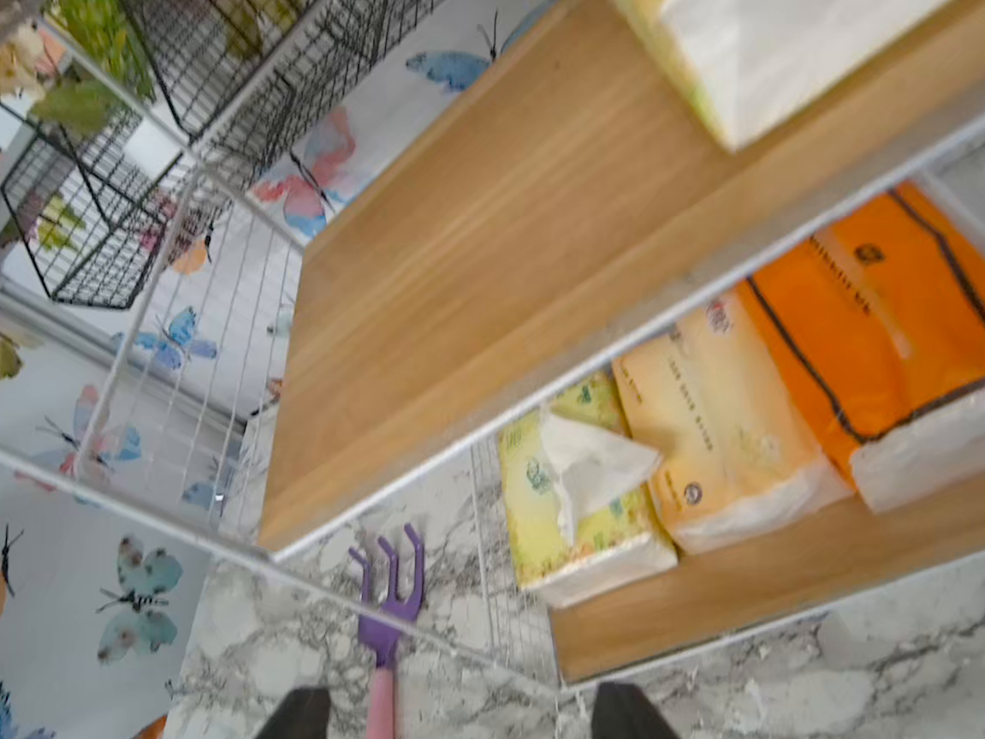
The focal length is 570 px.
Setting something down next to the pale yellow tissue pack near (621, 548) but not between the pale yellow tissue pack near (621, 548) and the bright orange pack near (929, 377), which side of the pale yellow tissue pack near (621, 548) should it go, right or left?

Left

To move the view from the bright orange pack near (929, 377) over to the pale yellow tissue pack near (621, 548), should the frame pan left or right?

Left

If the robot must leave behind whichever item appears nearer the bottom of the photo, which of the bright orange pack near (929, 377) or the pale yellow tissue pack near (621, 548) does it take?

The bright orange pack

